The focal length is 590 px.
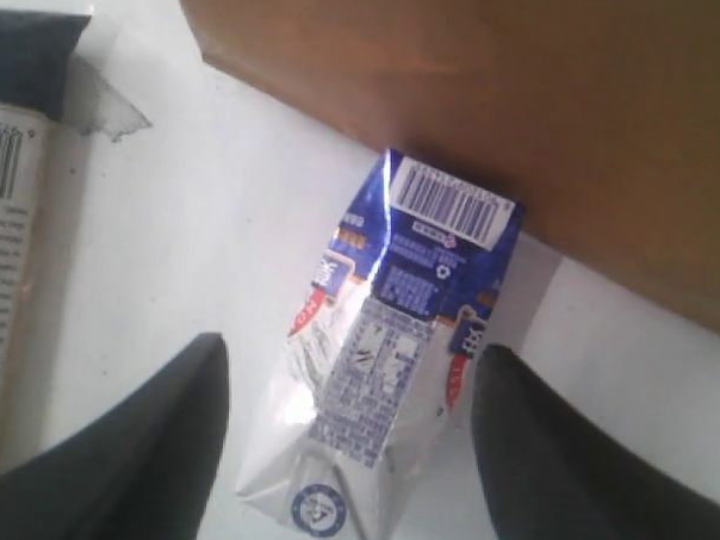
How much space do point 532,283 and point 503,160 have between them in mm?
70

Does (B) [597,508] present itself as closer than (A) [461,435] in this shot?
Yes

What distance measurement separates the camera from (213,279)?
0.204 meters

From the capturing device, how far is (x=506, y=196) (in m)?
0.168

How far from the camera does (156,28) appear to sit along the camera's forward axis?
210mm

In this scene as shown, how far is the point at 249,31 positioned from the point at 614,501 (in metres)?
0.133

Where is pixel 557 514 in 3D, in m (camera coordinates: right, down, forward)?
(0.028, 0.034, 0.085)

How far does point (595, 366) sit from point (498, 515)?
10.4cm

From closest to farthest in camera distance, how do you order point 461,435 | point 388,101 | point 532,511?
1. point 532,511
2. point 388,101
3. point 461,435

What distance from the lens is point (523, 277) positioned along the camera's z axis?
20.0cm

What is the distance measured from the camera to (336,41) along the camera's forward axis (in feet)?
0.415

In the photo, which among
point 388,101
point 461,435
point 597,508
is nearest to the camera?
point 597,508

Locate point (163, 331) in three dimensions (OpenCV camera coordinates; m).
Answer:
(-0.067, 0.021, 0.204)

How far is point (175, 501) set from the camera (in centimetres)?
9.2

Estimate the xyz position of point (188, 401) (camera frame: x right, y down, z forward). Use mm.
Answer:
(-27, 20, 94)

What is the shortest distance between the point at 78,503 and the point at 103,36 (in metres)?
0.194

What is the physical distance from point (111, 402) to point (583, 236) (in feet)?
0.529

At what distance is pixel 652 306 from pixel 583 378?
3.3 centimetres

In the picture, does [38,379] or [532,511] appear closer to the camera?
[532,511]

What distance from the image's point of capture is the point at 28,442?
203 mm

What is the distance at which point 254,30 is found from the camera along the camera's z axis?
14.8 cm

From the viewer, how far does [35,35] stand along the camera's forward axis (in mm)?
194

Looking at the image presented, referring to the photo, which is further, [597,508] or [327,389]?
[327,389]
